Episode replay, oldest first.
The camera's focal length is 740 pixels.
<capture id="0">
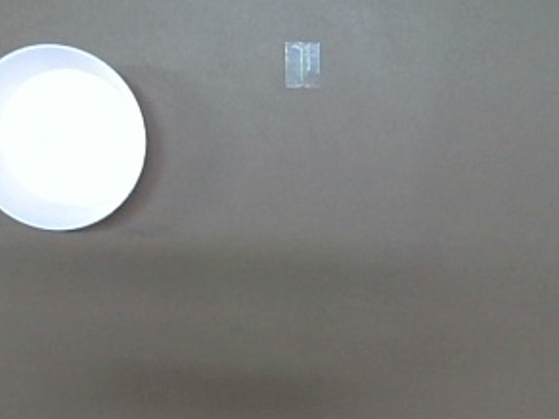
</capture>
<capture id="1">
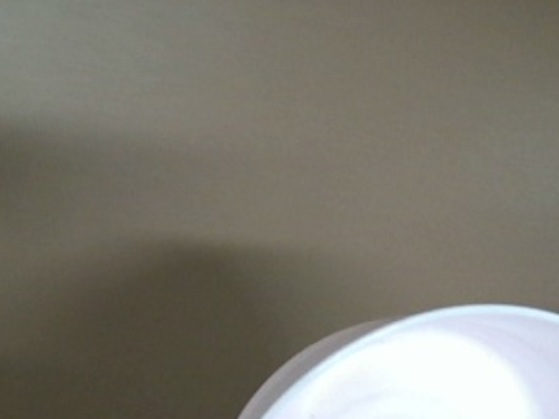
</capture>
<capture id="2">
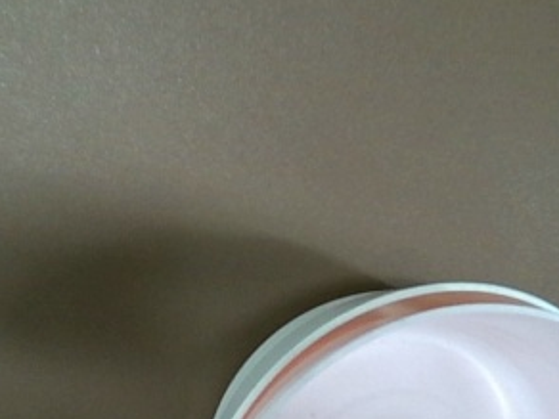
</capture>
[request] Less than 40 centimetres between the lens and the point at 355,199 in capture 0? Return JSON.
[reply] {"result": false}
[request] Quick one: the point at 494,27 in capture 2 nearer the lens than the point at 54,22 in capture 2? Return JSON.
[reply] {"result": false}
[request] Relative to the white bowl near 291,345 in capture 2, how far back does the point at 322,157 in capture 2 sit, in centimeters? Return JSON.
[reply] {"result_cm": 2.8}
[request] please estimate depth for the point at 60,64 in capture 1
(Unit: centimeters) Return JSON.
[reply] {"result_cm": 27.2}
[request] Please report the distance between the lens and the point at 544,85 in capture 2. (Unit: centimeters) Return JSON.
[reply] {"result_cm": 22.2}
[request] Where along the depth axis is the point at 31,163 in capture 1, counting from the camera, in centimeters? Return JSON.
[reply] {"result_cm": 27.2}
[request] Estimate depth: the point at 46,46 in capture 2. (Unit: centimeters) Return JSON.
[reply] {"result_cm": 18.3}
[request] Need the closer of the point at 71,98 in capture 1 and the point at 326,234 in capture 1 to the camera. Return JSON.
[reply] {"result": "point at 71,98 in capture 1"}
